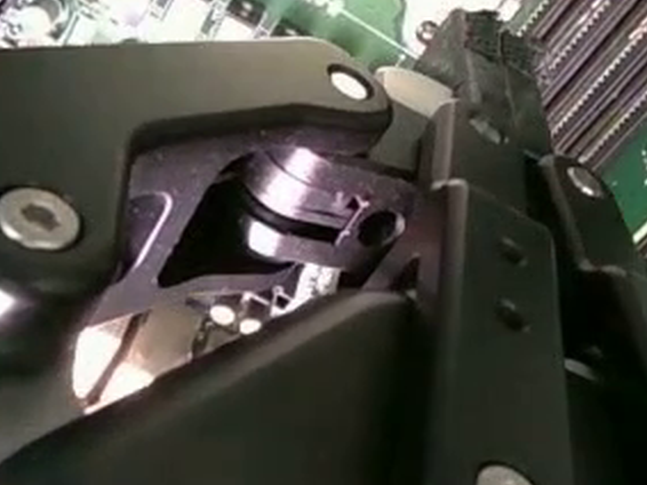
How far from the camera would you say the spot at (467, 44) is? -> About 14.6 centimeters.
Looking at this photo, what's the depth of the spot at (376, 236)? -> About 12.5 centimeters.
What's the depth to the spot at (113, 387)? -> About 21.4 centimeters.
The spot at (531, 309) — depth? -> About 9.0 centimeters.
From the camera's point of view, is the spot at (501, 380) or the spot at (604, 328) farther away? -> The spot at (604, 328).
